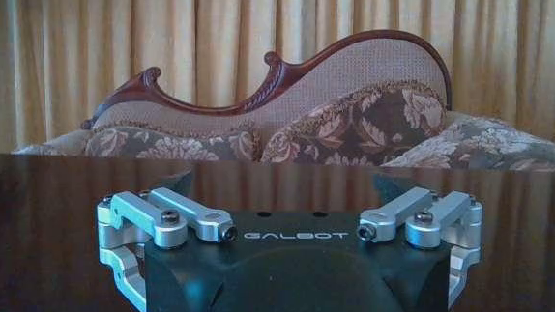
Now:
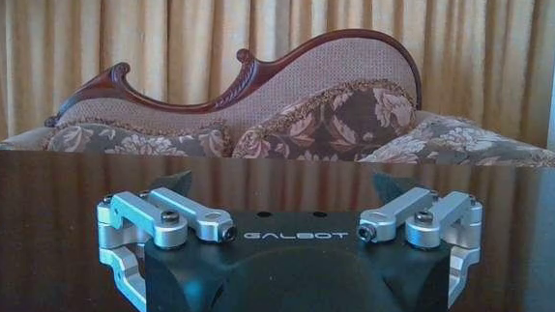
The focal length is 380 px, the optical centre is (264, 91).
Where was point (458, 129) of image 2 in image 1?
[491, 131]
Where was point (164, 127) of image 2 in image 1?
[195, 130]
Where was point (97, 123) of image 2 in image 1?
[131, 126]
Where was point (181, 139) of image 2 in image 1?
[211, 141]
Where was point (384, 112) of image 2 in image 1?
[413, 113]
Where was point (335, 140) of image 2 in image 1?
[365, 142]
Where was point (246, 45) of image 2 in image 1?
[273, 48]
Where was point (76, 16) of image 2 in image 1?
[108, 22]
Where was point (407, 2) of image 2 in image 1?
[435, 1]
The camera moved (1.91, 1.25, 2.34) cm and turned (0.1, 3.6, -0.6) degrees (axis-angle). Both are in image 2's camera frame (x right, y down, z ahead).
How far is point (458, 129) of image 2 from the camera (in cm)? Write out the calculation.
In image 1: (491, 131)
Lens distortion: small
Without the rotation = (491, 131) rotated by (-0.1, -3.6, 0.6) degrees = (459, 132)
Parallax in y = 132 - 129 = 3 px, too small to triangulate
Depth ~ 128.0 cm
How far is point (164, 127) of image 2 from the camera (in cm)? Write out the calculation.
In image 1: (195, 130)
Lens distortion: small
Without the rotation = (195, 130) rotated by (-0.1, -3.6, 0.6) degrees = (170, 130)
Parallax in x = 170 - 164 = 6 px, too small to triangulate
Depth ~ 160.9 cm
